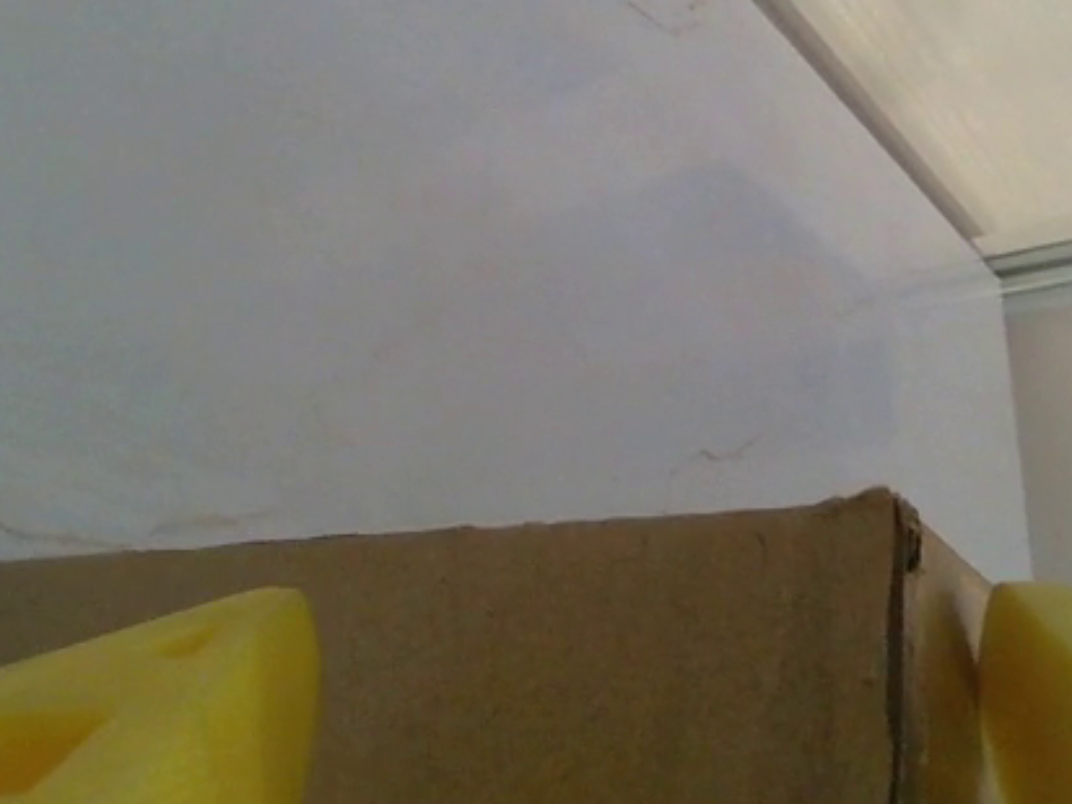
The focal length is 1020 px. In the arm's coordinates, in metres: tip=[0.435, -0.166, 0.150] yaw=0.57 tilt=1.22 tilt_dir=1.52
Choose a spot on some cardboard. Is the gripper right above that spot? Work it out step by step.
Cardboard: pixel (632, 698)
Spot straight below the gripper: (646, 637)
Gap right in the picture ≈ -0.003 m
Gap up in the picture ≈ -0.005 m
Picture right, in the arm's axes = (cos(yaw), sin(yaw)) = (cos(0.57), sin(0.57)) = (0.842, 0.540)
Picture up, in the arm's axes = (-sin(yaw), cos(yaw)) = (-0.540, 0.842)
Move = gap right × picture right + gap up × picture up = -0.003 × (0.842, 0.540) + (-0.005) × (-0.540, 0.842) = (0.000, -0.006) m
Target = tip + move = (0.435, -0.166) + (0.000, -0.006) = (0.435, -0.172) m
Length of the move = √(0.000² + (-0.006)²) = 0.006 m
Lined up (within 0.02 m)? 0.006 < 0.02, so yes
